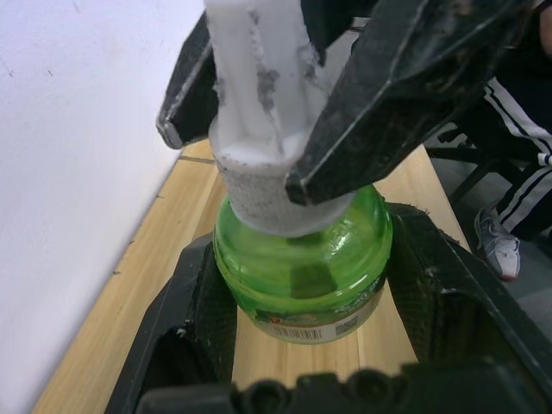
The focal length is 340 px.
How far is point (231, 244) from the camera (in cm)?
7.1
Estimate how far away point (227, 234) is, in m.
0.072
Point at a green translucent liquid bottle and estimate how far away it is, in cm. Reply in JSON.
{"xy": [307, 289], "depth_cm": 6.7}
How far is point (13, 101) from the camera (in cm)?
16.6
